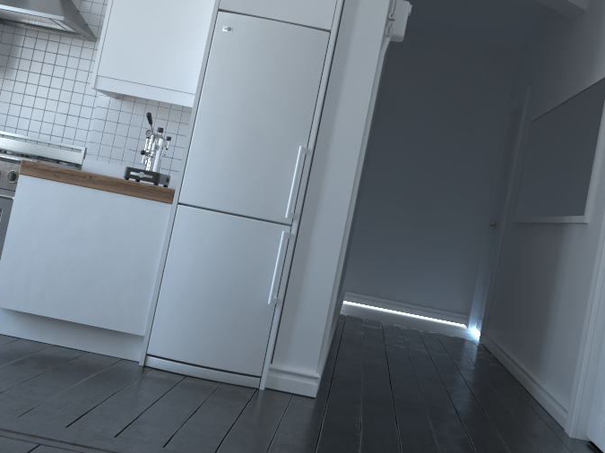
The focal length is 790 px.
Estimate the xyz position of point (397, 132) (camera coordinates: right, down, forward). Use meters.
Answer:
(1.06, -1.06, 8.73)

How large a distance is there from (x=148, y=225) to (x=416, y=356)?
2633 millimetres

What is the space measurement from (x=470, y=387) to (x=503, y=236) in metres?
2.64

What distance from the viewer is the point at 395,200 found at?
8738mm

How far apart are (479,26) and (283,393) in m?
5.23

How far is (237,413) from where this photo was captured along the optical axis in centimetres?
344

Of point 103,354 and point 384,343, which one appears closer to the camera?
point 103,354

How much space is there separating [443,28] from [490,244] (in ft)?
7.79

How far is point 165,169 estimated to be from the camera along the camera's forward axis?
15.4 feet

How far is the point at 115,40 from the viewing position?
4.32 metres

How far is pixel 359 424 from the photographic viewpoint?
3.61 metres

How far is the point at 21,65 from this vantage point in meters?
4.90

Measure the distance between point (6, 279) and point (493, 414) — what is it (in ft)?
8.65

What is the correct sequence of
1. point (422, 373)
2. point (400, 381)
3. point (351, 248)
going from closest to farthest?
point (400, 381)
point (422, 373)
point (351, 248)

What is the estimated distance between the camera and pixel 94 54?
486 centimetres

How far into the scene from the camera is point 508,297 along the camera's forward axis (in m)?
6.58

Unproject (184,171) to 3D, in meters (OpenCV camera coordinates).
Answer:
(-0.59, -0.28, 3.97)

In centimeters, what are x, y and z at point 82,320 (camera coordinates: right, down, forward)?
(-108, 46, 402)

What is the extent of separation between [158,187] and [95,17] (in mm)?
1506

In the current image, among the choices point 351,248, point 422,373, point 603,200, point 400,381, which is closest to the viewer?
point 603,200

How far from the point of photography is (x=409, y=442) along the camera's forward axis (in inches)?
136

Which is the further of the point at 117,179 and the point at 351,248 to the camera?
the point at 351,248

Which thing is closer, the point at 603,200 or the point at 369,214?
the point at 603,200
